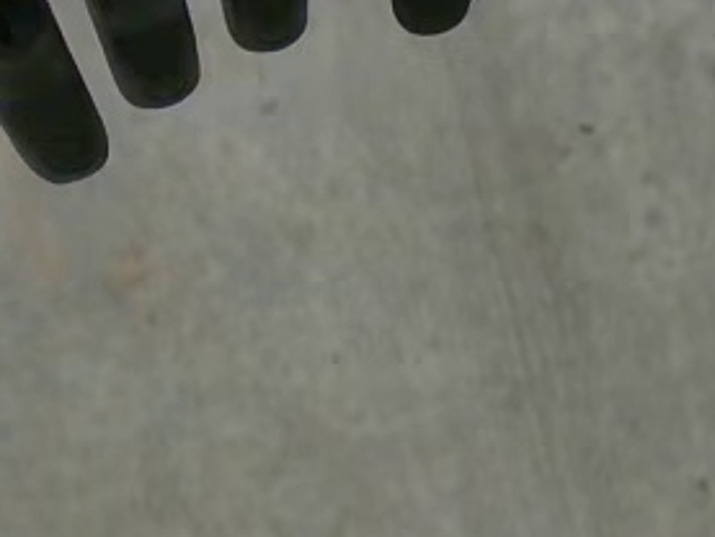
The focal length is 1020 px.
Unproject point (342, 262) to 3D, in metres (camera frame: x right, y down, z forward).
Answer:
(-0.009, -0.003, 0.695)

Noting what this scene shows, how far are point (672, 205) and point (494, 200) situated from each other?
0.132m

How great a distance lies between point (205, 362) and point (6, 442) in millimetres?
135

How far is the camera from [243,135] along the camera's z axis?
692 millimetres

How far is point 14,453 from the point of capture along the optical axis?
668 mm

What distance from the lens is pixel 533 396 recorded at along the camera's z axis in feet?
2.315

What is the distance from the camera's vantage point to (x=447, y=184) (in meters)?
0.705

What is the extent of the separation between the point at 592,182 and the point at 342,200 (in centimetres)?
17.7

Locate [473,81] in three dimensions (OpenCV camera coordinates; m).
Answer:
(0.081, -0.126, 0.711)

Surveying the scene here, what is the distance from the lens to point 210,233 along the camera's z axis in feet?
2.252

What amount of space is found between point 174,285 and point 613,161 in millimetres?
314

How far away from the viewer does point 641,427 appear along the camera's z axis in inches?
28.08

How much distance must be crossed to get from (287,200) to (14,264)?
17.7cm

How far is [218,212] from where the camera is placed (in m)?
0.688

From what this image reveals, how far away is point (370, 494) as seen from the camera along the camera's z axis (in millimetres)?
690

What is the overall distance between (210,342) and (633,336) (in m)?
0.296

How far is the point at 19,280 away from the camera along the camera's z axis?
67.3cm

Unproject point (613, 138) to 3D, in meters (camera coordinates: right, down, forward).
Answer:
(0.181, -0.091, 0.720)
